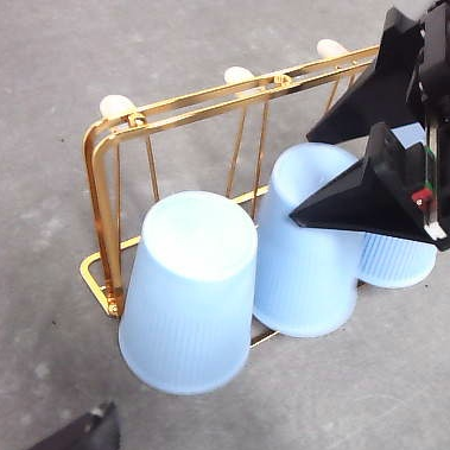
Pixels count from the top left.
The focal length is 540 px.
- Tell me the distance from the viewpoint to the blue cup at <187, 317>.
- I'd say 27.1 centimeters.
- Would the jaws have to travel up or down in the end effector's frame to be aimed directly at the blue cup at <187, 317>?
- Shift down.
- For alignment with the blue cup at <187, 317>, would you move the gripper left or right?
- It's left for the blue cup at <187, 317>.
